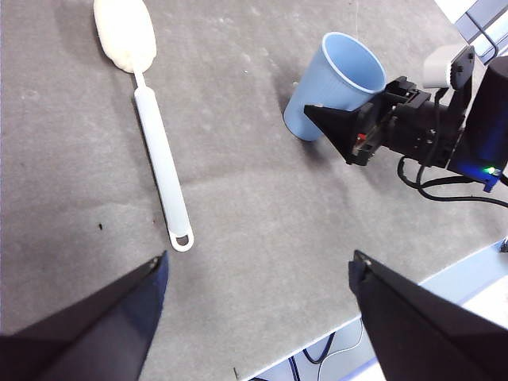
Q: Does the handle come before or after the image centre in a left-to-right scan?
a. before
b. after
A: a
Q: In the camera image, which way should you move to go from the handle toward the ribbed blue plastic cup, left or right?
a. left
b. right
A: b
